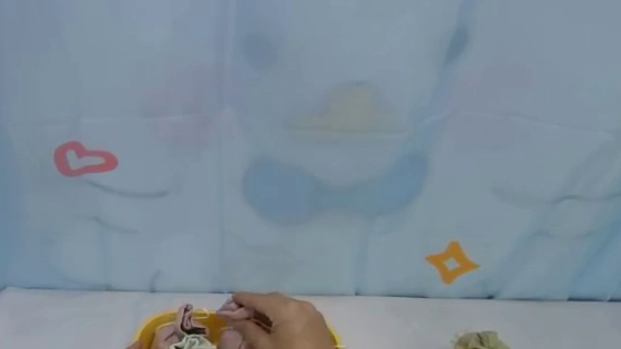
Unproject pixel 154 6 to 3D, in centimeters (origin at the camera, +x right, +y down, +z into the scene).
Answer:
(-13.9, -16.6, 47.7)

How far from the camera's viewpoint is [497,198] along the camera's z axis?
66.6cm

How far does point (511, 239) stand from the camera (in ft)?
2.372

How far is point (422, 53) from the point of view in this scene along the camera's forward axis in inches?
20.11

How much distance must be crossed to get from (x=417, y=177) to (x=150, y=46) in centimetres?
33.1

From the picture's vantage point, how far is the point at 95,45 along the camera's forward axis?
19.47 inches

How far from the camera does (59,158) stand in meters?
0.558

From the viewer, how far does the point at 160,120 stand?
0.562 meters

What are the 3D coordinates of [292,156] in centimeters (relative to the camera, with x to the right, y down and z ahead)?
(-2.1, -2.2, 60.5)

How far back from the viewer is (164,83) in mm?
529

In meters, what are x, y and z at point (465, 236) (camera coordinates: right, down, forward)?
(0.191, 0.088, 0.719)

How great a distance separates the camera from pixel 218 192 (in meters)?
0.639

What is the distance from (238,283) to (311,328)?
0.755 feet

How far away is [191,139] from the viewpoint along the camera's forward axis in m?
0.582
